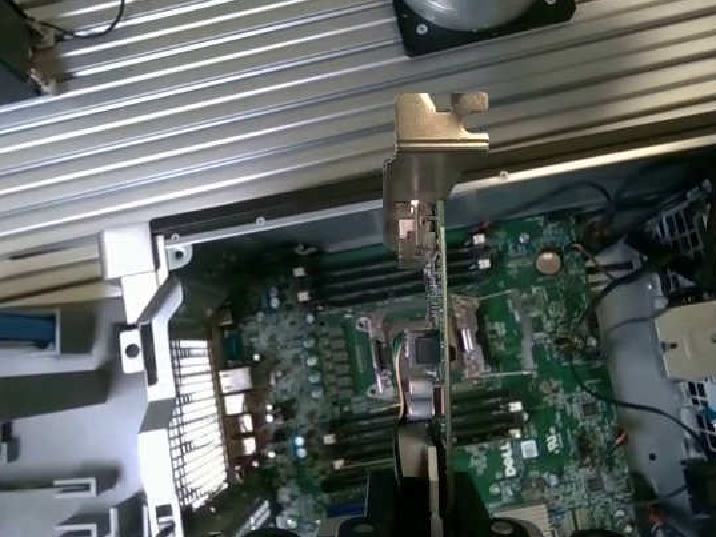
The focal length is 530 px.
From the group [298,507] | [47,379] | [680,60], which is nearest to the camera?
[47,379]

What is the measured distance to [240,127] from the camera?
0.49 m

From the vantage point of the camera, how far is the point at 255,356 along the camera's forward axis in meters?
0.43

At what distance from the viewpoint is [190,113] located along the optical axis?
1.629ft

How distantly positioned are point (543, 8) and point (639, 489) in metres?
0.42

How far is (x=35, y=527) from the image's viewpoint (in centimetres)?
44.3

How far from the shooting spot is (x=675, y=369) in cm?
32.5

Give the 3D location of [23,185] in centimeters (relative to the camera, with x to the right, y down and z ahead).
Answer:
(-31.1, -7.6, 50.2)

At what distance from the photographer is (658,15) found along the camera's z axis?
46.4 centimetres

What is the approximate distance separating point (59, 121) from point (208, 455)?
350 millimetres

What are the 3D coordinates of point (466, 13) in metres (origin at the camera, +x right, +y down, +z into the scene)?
(0.094, -0.221, 0.460)

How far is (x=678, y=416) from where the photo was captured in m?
0.41

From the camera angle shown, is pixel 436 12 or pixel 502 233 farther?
pixel 436 12

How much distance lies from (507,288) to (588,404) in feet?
0.37

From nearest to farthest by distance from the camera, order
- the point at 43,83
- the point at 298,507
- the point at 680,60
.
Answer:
the point at 298,507 → the point at 680,60 → the point at 43,83

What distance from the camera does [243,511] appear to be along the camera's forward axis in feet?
1.18

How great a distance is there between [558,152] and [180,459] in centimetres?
28.6

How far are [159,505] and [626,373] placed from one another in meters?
0.35

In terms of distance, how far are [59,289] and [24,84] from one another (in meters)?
0.18

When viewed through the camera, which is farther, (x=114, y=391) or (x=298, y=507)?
(x=114, y=391)

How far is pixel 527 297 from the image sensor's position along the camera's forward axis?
0.42 meters

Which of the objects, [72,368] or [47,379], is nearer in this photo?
[47,379]

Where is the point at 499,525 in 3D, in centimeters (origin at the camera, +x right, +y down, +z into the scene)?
(2.8, 5.0, 9.9)
